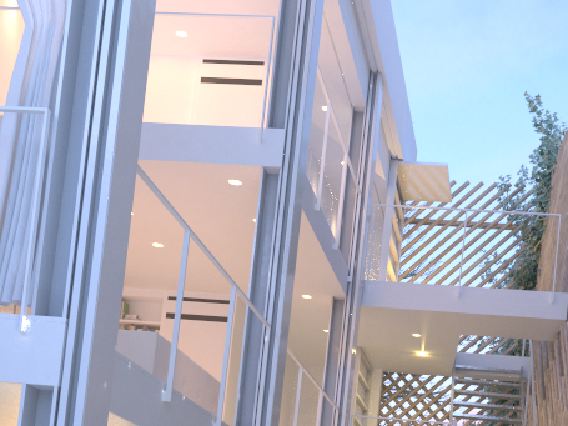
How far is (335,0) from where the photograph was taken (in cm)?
571

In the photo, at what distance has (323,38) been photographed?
19.9ft

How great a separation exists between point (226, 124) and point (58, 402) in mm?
3897

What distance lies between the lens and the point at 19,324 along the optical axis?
2.52m

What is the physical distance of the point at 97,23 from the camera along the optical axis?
278cm

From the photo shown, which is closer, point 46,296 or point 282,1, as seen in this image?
point 46,296

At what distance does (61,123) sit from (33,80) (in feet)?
0.76

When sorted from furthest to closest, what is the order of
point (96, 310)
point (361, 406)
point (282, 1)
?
point (361, 406), point (282, 1), point (96, 310)

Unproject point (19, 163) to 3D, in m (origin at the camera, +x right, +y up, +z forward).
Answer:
(-0.67, 0.10, 2.84)

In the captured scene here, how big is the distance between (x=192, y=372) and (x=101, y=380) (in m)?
2.02

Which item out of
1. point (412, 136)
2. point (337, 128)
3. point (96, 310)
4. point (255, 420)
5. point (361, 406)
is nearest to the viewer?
point (96, 310)

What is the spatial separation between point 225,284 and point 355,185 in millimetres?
1009

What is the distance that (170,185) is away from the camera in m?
5.00

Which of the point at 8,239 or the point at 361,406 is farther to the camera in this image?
the point at 361,406

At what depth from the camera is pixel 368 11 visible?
20.3 feet

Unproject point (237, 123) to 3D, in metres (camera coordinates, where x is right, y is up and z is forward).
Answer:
(-0.25, 0.46, 6.25)

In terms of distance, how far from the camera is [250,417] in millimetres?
4338

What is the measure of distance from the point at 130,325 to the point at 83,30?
13.2ft

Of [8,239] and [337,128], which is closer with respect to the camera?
[8,239]

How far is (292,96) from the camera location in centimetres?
473

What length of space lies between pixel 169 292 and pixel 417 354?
190 centimetres

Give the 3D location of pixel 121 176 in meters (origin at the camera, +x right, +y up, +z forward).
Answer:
(-0.39, 0.07, 2.70)

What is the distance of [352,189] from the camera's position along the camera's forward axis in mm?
6622
